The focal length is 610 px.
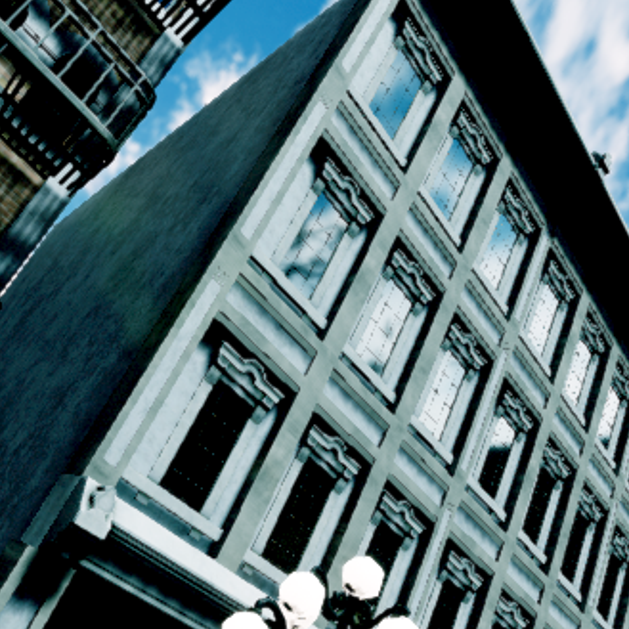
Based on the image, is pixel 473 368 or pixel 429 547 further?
pixel 473 368

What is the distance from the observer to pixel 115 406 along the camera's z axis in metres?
5.81

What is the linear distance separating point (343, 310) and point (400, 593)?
13.2 feet

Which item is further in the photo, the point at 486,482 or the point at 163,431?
the point at 486,482

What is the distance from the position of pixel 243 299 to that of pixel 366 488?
9.70ft

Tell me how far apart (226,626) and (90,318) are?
719 centimetres

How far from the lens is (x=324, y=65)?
350 inches

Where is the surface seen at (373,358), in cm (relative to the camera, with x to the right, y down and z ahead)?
(78, 66, 863)

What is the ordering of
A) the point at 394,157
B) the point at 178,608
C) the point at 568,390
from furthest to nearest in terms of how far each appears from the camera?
the point at 568,390, the point at 394,157, the point at 178,608

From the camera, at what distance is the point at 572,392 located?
1259 cm

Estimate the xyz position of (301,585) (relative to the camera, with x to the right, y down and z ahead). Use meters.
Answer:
(-0.07, 1.41, 3.00)

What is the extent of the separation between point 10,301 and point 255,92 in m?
9.60

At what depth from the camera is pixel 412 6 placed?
10117 mm

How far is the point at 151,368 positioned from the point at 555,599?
354 inches

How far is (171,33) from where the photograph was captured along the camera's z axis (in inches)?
318

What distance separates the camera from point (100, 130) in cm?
573

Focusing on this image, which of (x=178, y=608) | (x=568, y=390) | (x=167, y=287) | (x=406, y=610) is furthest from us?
(x=568, y=390)

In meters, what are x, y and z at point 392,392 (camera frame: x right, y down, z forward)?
(1.06, 1.14, 8.68)

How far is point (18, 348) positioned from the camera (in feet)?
37.7

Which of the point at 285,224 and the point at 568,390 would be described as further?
the point at 568,390

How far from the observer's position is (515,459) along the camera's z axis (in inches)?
426

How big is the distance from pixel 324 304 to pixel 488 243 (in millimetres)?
4126

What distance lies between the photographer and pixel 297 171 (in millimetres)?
7863
